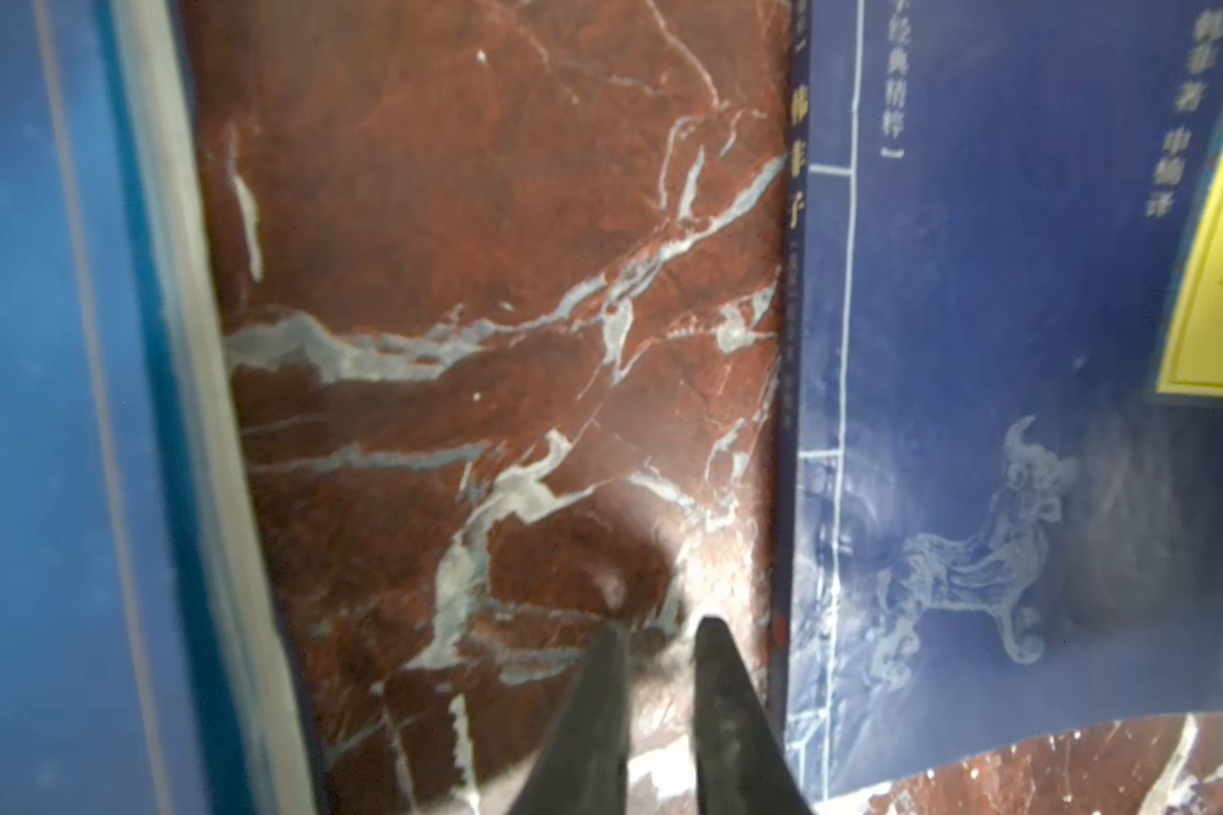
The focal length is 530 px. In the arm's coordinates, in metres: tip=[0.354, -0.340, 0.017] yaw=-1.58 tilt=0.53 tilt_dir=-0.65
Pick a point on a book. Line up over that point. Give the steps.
Book: at (1100, 282)
Where the gripper would land: (649, 624)
Offset right in the picture: about 0.087 m
Offset up in the picture: about 0.061 m
Picture right, in the arm's axes = (cos(yaw), sin(yaw)) = (cos(-1.58), sin(-1.58)) = (-0.009, -1.000)
Picture up, in the arm's axes = (-sin(yaw), cos(yaw)) = (1.000, -0.009)
Move = offset right * picture right + offset up * picture up = 0.087 * (-0.009, -1.000) + 0.061 * (1.000, -0.009) = (0.060, -0.088) m
New position = tip + move = (0.354, -0.340) + (0.060, -0.088) = (0.414, -0.428) m
Distance to move = sqrt(0.060^2 + (-0.088)^2) = 0.107 m
Already lined up (within 0.02 m)? 0.107 >= 0.02, so no
